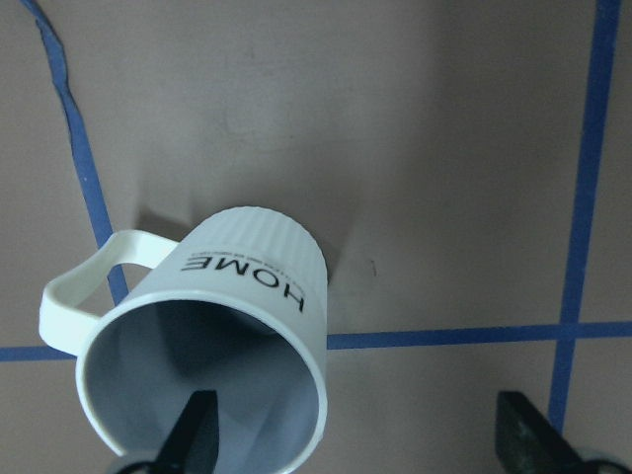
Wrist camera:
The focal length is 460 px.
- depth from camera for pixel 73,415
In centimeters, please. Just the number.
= 27.9
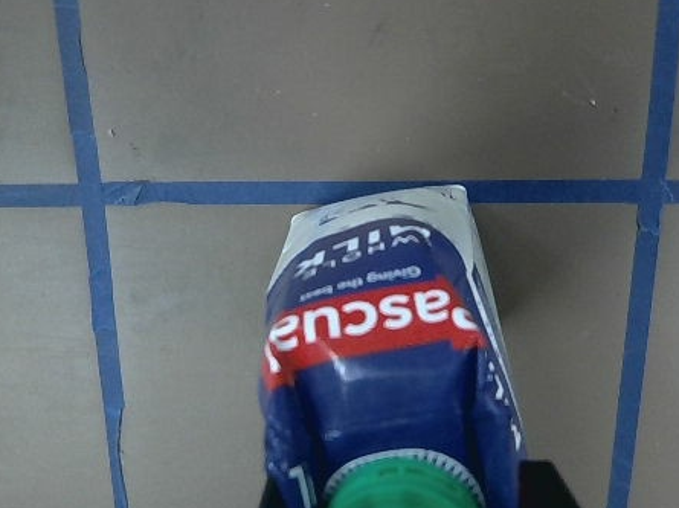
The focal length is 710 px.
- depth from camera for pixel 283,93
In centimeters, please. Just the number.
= 28.9
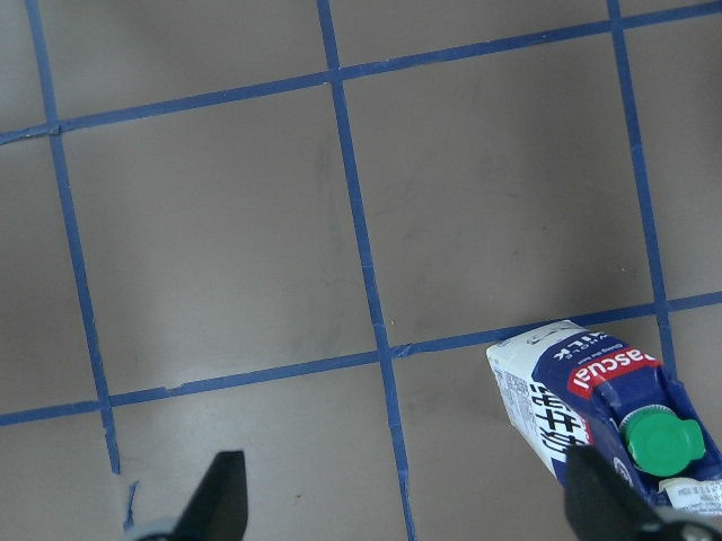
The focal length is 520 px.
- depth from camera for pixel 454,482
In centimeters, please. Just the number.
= 45.2
